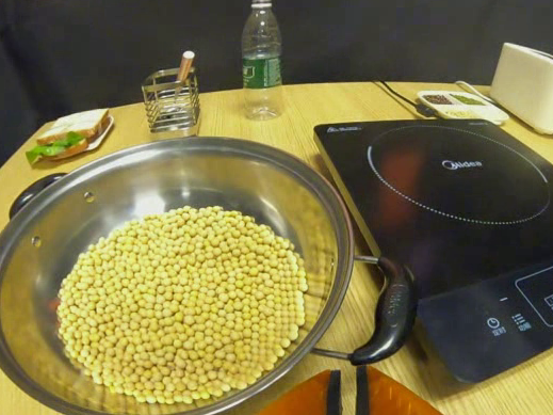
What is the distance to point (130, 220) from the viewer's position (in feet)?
1.01

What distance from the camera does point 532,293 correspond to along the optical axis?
0.585ft

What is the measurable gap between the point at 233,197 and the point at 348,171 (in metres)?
0.11

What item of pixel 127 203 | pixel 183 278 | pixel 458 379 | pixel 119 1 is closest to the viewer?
pixel 458 379

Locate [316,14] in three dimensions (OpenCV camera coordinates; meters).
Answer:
(0.069, -0.501, 0.663)

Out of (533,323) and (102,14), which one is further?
(102,14)

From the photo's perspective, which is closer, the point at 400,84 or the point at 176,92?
the point at 176,92

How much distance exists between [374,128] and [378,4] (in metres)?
0.52

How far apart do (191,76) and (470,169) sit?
1.457 feet

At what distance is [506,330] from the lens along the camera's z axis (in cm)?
16.2

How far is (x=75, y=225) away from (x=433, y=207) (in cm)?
32.1

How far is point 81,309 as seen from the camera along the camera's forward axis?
225mm

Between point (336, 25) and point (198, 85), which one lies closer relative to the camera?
point (336, 25)

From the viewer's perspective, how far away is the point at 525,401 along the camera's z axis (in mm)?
146

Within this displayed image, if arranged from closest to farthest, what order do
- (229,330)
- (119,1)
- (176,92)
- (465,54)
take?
(229,330)
(176,92)
(119,1)
(465,54)

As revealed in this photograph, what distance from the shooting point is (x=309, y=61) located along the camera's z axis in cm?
74.9

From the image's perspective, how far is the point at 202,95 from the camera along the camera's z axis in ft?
2.27

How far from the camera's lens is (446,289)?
19.4 centimetres

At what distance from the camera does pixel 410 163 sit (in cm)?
31.6

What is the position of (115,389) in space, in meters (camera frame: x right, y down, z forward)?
(-0.110, 0.127, 0.171)

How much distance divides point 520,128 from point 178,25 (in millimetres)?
757

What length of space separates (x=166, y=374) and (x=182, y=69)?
40.6cm

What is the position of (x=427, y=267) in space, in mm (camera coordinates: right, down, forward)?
(101, 47, 211)
